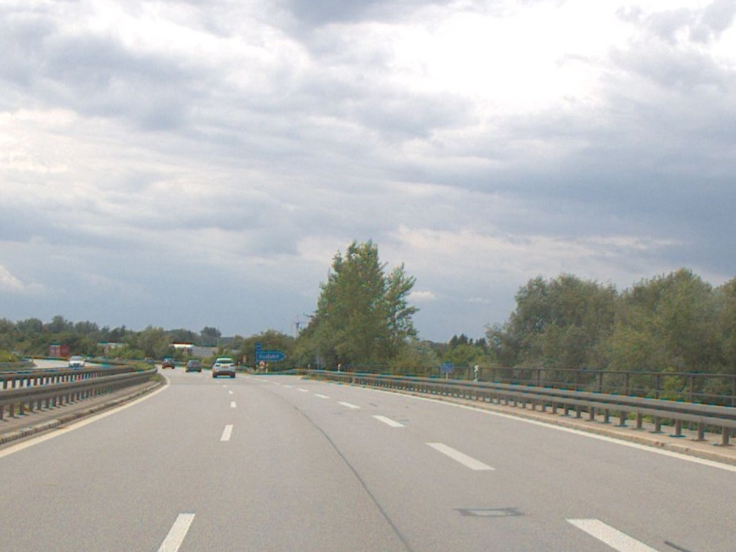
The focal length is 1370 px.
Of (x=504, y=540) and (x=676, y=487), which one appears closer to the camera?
(x=504, y=540)

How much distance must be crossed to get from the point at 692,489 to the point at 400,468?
4599 millimetres

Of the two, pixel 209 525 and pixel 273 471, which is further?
pixel 273 471

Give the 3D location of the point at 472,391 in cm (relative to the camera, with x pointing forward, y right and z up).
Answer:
(4978, 380, -400)

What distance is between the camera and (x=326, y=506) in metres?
14.2

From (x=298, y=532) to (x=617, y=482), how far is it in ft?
20.0

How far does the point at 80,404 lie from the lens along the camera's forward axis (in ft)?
131

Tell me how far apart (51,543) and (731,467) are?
36.3ft

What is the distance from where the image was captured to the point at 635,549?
1098cm

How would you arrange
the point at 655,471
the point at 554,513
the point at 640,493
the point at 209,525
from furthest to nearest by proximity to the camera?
the point at 655,471, the point at 640,493, the point at 554,513, the point at 209,525

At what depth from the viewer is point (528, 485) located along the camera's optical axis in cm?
1650

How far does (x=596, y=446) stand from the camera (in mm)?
23674

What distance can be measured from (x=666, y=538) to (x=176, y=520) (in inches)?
179

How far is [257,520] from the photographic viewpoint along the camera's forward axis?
12848 millimetres

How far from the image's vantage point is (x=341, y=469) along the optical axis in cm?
1895

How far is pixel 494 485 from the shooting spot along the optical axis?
54.1ft

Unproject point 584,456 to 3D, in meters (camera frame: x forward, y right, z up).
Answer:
(21.39, 3.37, -2.69)

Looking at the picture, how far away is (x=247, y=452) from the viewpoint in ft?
74.1

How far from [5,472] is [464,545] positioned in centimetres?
879

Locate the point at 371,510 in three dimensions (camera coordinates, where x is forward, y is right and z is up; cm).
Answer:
(1395, 4, -229)

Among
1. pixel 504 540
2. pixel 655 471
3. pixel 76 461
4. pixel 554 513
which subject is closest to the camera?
pixel 504 540

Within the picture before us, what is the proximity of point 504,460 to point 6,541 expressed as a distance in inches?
423
